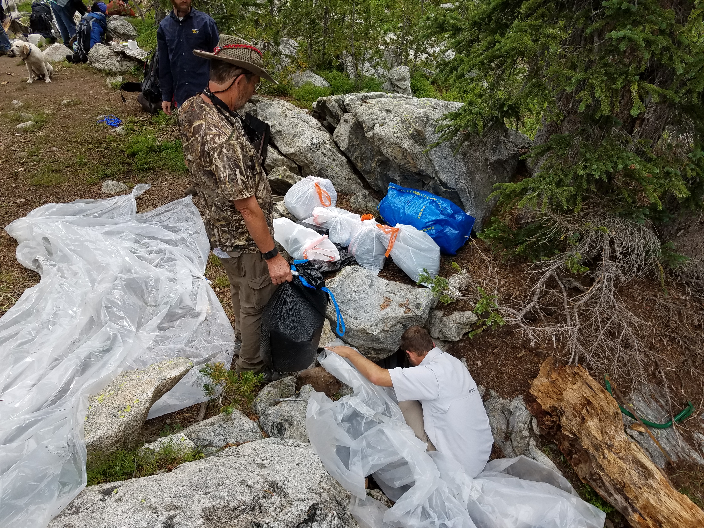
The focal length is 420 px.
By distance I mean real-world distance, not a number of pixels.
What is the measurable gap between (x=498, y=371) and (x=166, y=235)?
3.52 m

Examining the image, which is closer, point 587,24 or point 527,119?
point 587,24

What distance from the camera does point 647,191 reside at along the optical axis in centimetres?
285

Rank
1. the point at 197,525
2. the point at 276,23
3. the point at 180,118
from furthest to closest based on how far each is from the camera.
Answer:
the point at 276,23 → the point at 180,118 → the point at 197,525

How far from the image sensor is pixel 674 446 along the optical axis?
119 inches

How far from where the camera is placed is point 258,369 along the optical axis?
10.7 feet

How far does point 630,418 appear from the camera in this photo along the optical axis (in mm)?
3062

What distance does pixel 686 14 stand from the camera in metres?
3.09

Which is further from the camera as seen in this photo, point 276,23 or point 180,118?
point 276,23

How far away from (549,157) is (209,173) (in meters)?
2.74

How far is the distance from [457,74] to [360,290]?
7.21 feet

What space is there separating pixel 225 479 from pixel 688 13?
172 inches

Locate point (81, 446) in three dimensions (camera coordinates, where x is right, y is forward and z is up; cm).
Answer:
(-144, 221, -97)

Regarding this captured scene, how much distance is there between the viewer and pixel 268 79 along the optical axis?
258cm

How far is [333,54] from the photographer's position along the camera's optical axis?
8.82 m

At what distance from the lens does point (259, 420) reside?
292cm

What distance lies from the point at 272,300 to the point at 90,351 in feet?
4.53

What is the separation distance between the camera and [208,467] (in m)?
2.09

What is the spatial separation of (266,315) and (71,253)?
2.13 meters

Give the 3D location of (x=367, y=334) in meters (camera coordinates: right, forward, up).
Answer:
(0.14, 3.81, -0.65)

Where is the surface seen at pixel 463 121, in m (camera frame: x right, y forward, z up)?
(1.10, 4.12, 1.41)

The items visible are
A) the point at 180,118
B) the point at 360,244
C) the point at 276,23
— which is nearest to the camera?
the point at 180,118
